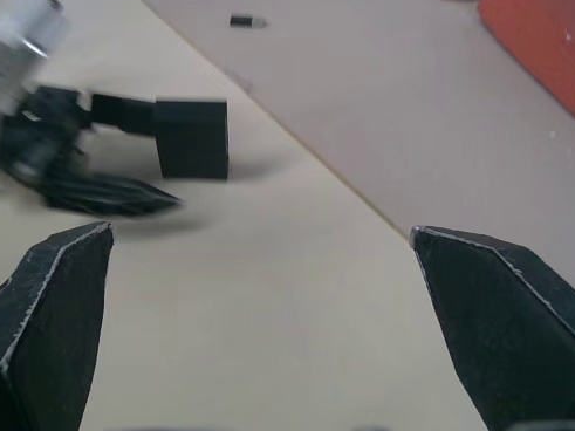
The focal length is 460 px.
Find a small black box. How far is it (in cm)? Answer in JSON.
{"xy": [189, 128], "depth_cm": 27.0}
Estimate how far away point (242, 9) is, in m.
0.477
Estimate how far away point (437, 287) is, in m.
0.091
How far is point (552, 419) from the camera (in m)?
0.062
